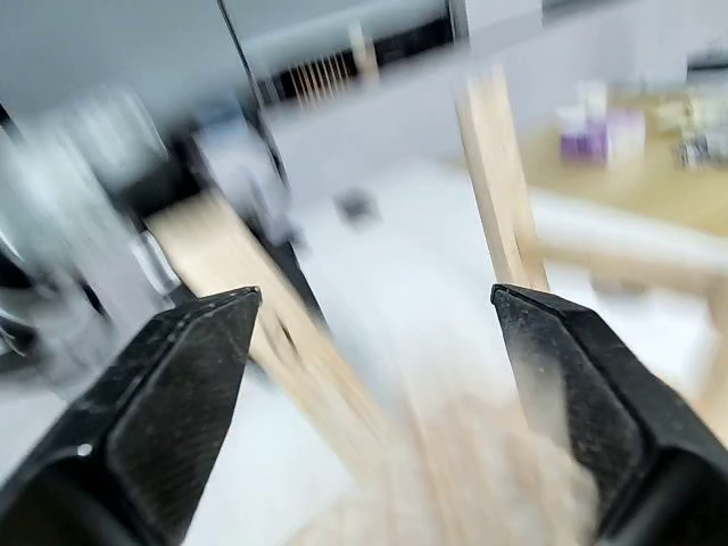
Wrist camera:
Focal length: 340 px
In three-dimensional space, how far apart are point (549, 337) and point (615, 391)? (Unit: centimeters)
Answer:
1.8
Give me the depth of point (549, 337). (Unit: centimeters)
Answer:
7.2
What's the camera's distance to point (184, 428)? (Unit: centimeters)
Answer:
6.4
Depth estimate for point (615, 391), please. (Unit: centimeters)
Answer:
5.5
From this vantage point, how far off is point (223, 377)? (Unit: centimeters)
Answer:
7.9
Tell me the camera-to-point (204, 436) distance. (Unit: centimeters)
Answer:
7.0
